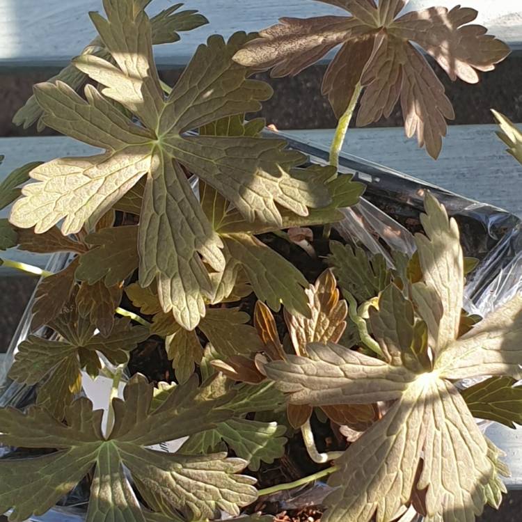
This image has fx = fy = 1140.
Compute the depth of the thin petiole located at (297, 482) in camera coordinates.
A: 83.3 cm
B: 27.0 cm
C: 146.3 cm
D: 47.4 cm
D
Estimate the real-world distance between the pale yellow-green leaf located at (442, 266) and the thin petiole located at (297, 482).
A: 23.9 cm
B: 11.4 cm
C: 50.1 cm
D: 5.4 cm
B
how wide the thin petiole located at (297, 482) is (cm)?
0.3 cm
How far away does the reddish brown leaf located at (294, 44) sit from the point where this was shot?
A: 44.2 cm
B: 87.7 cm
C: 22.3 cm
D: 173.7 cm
A
